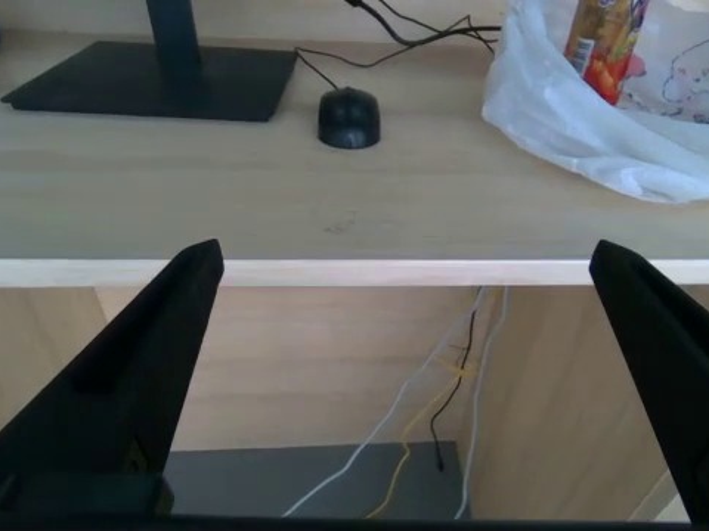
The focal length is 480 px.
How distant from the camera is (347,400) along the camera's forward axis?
1.09 m

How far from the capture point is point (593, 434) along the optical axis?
58.8 centimetres

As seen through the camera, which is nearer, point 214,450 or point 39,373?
point 39,373

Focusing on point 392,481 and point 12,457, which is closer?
point 12,457

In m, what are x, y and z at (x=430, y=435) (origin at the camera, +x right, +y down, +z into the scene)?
(0.185, 0.407, 1.139)

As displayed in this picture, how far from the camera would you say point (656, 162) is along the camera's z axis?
0.32 meters

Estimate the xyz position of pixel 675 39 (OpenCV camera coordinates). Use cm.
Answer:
(32.8, -23.1, 48.0)

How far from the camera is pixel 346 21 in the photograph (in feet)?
2.10

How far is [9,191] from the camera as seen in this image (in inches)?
12.29

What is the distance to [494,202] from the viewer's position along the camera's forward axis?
0.32 m

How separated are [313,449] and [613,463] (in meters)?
0.76

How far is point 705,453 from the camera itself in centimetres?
8.4

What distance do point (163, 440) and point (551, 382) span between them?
689 millimetres

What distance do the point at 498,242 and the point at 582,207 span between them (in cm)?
8.3

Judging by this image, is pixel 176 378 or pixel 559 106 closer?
pixel 176 378

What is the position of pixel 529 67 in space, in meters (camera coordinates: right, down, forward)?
(0.133, -0.150, 0.363)

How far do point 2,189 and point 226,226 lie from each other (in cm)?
15.1

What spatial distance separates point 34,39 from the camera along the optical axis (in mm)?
584

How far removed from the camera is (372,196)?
321 millimetres

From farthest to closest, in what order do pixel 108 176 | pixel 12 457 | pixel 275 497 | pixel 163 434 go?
pixel 275 497 → pixel 108 176 → pixel 163 434 → pixel 12 457

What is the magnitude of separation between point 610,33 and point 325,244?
1.134 feet

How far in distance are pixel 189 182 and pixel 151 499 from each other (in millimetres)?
290

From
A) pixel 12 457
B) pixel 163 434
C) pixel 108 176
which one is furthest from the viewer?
pixel 108 176
